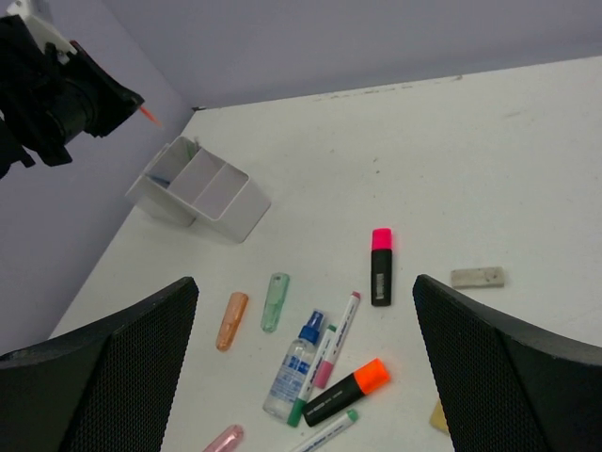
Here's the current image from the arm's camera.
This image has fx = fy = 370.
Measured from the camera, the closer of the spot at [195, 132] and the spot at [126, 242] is the spot at [126, 242].
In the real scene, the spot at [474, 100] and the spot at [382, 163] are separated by 17.0 cm, point to point.
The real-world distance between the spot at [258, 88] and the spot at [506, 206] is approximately 61.9 cm.
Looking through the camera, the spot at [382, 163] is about 57.6 cm away.
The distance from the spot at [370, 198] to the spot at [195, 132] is 54.8 cm.
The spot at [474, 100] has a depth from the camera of 56.3 cm.
